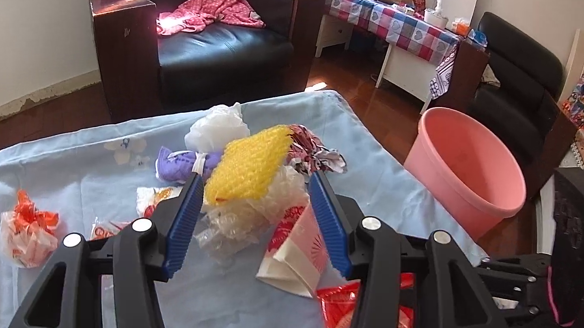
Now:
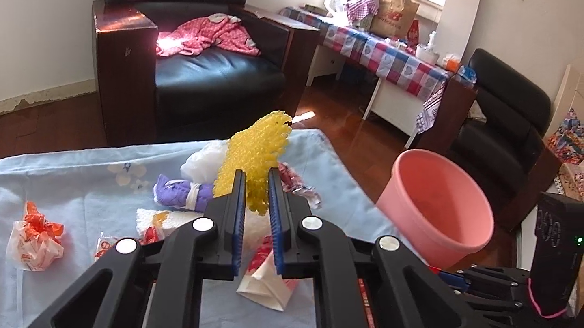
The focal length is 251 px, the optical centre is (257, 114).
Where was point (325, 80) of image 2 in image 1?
[334, 50]
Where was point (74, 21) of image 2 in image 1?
[71, 14]
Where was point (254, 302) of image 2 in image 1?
[277, 288]
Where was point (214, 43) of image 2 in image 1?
[217, 19]
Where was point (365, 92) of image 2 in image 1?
[376, 60]
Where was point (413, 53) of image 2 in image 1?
[421, 17]
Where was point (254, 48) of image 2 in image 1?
[258, 20]
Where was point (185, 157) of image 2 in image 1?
[189, 126]
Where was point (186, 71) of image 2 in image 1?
[190, 48]
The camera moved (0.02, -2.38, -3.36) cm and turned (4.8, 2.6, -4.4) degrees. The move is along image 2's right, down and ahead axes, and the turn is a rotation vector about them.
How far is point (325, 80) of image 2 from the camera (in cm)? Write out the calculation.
Same point in image 1: (334, 50)
Lens distortion: small
With the camera's turn undone = (334, 50) rotated by (-4.8, -2.6, 4.4) degrees = (324, 78)
Disparity in y = 78 - 80 = -2 px, too small to triangulate
Depth by eye ≈ 202.4 cm
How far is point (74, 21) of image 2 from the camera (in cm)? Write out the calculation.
Same point in image 1: (71, 14)
Lens distortion: too large to triangulate
Depth by eye ≈ 92.9 cm
